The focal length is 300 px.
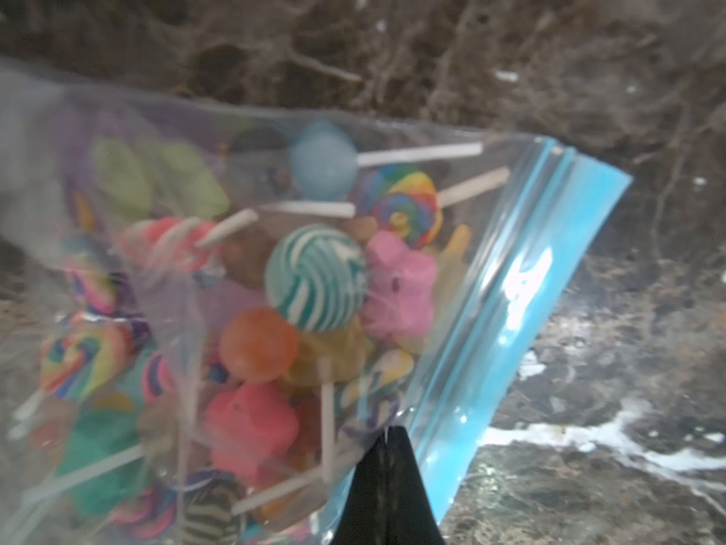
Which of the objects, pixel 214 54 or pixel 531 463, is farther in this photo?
pixel 531 463

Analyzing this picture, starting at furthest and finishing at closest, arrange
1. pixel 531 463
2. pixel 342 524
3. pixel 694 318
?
pixel 531 463 → pixel 694 318 → pixel 342 524

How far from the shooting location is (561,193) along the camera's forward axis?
7.7cm

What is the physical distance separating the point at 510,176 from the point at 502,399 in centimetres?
6.7

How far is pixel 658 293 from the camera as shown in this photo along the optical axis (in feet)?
0.271

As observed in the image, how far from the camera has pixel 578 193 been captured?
7.7 centimetres

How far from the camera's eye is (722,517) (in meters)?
0.106

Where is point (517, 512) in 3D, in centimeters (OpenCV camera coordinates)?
(6.0, 8.7, 11.4)

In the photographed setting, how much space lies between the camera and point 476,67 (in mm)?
71

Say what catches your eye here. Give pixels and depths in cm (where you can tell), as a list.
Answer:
- candies (316, 278)
- ziploc bag (245, 301)
- blue zip strip (541, 264): 8.3 cm

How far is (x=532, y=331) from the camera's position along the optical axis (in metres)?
0.090

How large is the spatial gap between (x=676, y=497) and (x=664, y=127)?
0.409 feet

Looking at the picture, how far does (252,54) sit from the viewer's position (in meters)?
0.075

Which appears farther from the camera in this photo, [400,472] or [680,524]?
[680,524]

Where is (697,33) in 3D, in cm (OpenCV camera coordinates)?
(7.6, -5.1, 6.4)

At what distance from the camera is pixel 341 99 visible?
76 millimetres

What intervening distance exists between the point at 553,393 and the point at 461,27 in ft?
0.336
